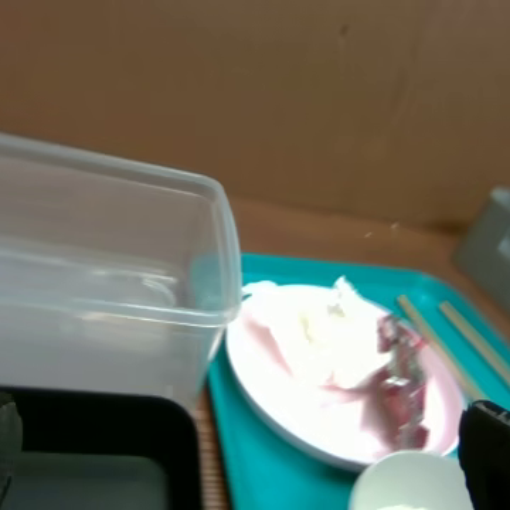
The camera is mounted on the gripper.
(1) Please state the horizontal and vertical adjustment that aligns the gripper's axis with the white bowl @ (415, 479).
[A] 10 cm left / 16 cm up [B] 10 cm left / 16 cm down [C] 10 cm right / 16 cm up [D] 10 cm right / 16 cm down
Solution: [D]
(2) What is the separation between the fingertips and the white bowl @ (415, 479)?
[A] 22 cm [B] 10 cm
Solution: [A]
